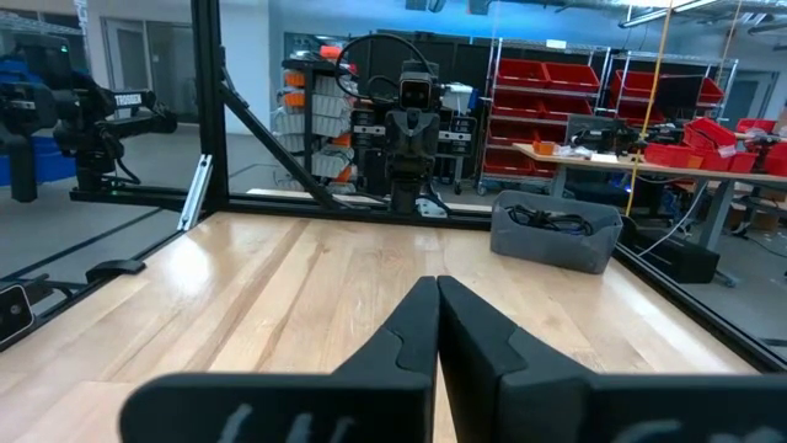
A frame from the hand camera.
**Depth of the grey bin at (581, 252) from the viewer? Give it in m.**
~0.583 m

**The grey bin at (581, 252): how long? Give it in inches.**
~6.9 in

